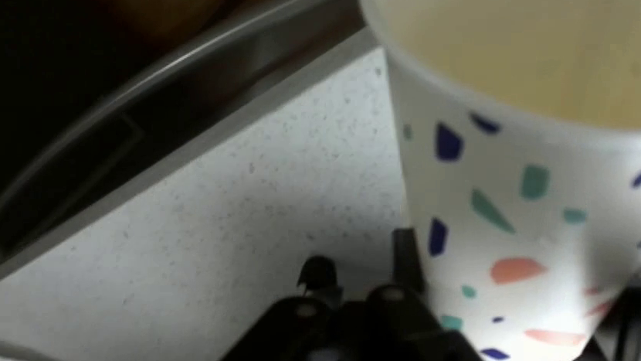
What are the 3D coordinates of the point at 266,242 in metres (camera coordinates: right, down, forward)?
(-0.030, 0.035, 0.328)

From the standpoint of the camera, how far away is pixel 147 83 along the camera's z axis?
37.4 cm

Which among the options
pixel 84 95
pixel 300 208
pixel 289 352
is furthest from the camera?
pixel 84 95

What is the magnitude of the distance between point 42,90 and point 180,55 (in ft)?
2.878

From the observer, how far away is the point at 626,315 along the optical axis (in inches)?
4.87

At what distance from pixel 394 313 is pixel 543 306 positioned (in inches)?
1.29

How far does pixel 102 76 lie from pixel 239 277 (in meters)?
1.006

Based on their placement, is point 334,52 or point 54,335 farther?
point 54,335

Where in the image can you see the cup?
[534, 229]

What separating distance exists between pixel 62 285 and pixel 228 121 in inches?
8.22

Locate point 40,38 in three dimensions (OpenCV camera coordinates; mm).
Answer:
(-522, -267, 1157)

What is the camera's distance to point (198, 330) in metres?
0.413

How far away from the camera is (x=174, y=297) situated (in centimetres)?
39.1

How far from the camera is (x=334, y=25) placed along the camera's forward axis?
0.316m

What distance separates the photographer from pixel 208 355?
0.438m

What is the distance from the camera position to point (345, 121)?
0.257 m

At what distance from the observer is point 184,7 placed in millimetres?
1264

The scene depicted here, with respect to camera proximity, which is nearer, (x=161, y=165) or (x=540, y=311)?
(x=540, y=311)
